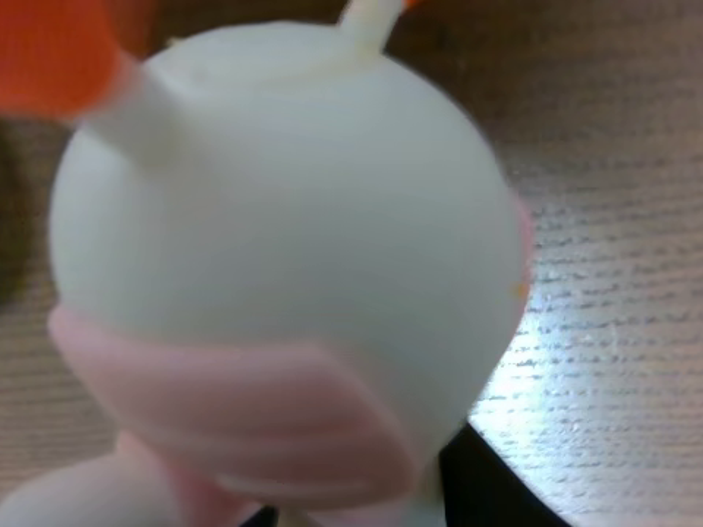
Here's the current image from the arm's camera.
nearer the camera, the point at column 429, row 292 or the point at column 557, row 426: the point at column 429, row 292
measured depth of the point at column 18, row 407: 12 cm
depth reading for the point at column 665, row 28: 7 cm
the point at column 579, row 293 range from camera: 9 cm
